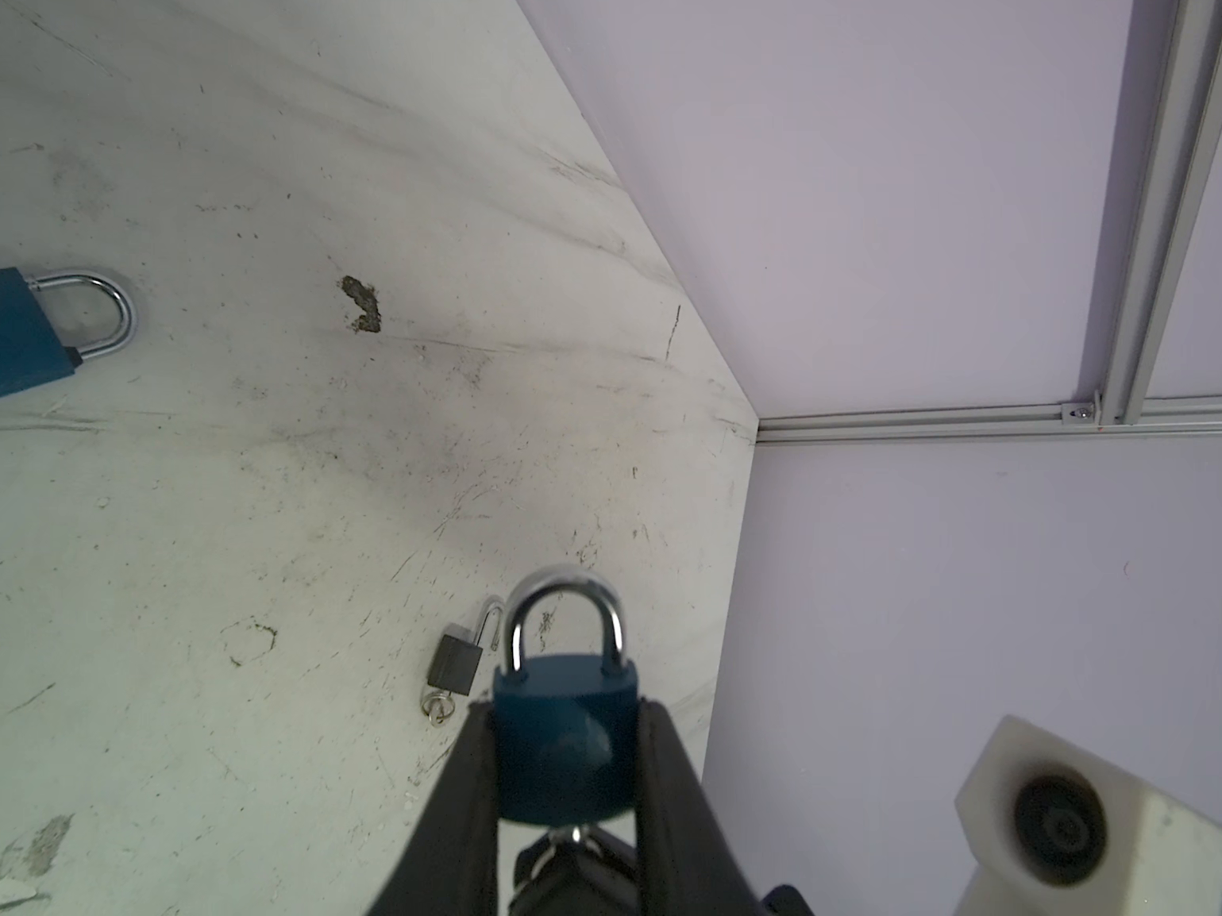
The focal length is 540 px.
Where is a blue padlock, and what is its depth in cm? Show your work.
Position in the image: (564, 699)
Edge pixels: (493, 695), (637, 695)
Span in pixels = 637 - 493 = 144 px
True span ≈ 2.4 cm
Distance = focal length × true span / span in pixels = 540 × 2.4 / 144 = 9.0 cm
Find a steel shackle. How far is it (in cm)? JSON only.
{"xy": [554, 580], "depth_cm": 8.9}
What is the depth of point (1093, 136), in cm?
39.5
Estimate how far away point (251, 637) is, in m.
0.25
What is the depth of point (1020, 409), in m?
0.65
